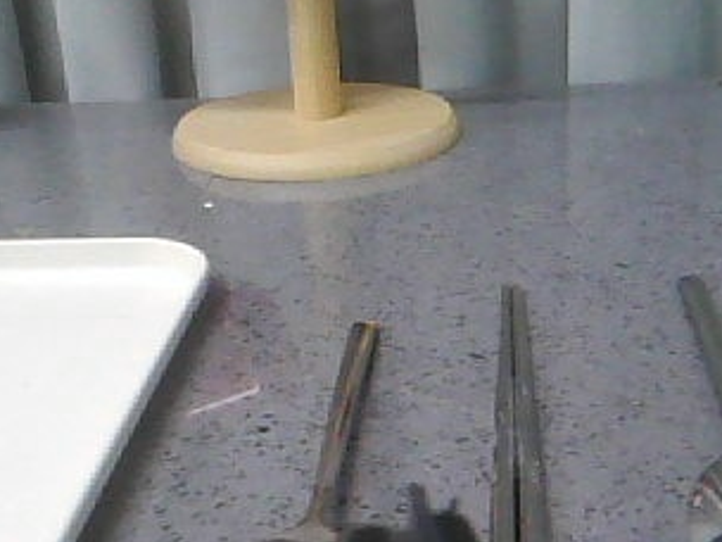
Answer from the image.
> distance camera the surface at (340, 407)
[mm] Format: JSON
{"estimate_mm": 337}
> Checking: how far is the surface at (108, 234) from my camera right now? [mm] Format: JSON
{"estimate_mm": 495}
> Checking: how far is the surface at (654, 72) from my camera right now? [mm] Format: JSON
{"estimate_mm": 686}
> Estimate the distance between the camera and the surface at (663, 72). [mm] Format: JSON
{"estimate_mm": 687}
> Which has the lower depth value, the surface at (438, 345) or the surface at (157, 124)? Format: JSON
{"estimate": "surface at (438, 345)"}
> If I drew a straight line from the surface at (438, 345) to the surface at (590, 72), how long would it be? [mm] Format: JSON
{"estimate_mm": 356}
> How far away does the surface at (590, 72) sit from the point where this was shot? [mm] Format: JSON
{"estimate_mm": 686}
